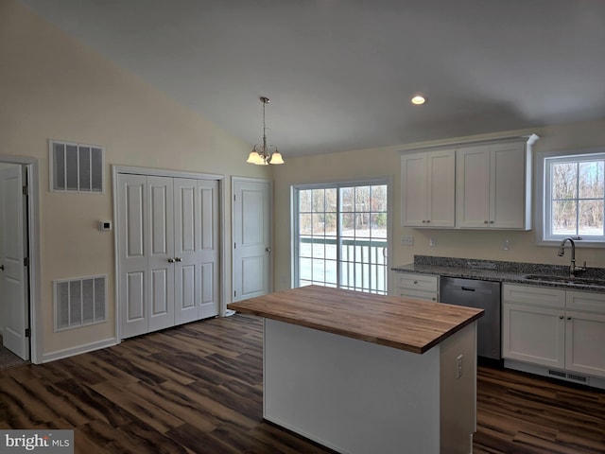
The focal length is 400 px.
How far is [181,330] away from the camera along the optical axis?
17.1 feet

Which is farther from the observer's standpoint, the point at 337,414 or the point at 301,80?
the point at 301,80

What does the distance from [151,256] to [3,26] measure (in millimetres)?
2722

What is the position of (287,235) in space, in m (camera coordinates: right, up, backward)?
(-0.23, -0.13, -6.43)

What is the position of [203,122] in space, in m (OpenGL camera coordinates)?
(-1.35, 1.43, -5.50)

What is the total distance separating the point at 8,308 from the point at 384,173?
472 centimetres

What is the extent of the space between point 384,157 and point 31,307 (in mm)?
4375

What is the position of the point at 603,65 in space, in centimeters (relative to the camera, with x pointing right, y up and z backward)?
(231, 124, -308)

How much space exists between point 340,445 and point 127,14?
386 cm

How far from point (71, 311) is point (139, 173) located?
171 centimetres

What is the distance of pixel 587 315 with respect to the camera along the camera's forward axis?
3377 mm

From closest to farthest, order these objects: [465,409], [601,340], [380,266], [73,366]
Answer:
[465,409]
[601,340]
[73,366]
[380,266]

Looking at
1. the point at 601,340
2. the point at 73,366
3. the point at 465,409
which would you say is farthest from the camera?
the point at 73,366

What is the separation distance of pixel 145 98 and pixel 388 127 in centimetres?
295

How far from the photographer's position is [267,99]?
181 inches

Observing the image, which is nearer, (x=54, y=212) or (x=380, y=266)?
(x=54, y=212)

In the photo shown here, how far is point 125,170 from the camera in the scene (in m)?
4.68

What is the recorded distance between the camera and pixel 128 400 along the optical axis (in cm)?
325

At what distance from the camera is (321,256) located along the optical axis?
6113 millimetres

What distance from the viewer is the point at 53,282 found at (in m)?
4.12

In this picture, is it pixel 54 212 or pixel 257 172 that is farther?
pixel 257 172

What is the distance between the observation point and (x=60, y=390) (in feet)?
11.3

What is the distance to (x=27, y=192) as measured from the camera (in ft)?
13.1
